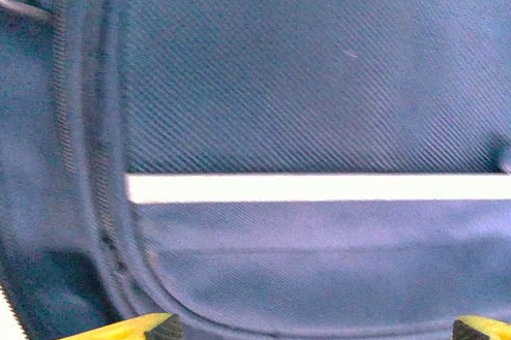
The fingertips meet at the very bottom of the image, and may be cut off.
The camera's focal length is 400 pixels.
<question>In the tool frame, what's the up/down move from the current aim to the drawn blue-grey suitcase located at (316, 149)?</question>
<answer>0.6 inches up.</answer>
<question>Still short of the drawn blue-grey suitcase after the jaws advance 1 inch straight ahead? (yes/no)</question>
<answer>Yes.</answer>
